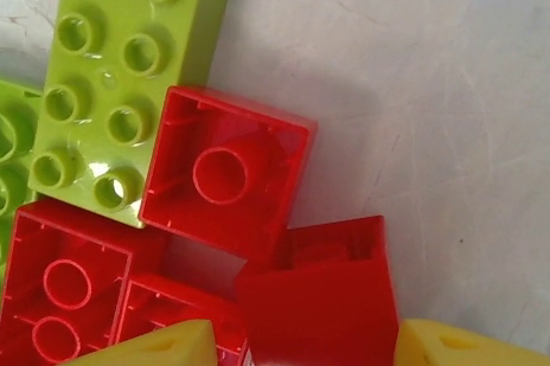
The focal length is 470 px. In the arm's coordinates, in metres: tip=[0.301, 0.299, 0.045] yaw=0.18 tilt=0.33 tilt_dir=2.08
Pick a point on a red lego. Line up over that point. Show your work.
Red lego: at (229, 158)
Where the gripper would land: (307, 338)
Error right in the picture ≈ -0.019 m
Error up in the picture ≈ 0.036 m
Picture right, in the arm's axes = (cos(yaw), sin(yaw)) = (cos(0.18), sin(0.18)) = (0.984, 0.179)
Picture up, in the arm's axes = (-sin(yaw), cos(yaw)) = (-0.179, 0.984)
Move = error right × picture right + error up × picture up = -0.019 × (0.984, 0.179) + 0.036 × (-0.179, 0.984) = (-0.025, 0.032) m
New position = tip + move = (0.301, 0.299) + (-0.025, 0.032) = (0.276, 0.331) m
Distance to move = √((-0.025)² + 0.032²) = 0.041 m
Lined up to begin with (within 0.02 m)? 0.041 ≥ 0.02, so no
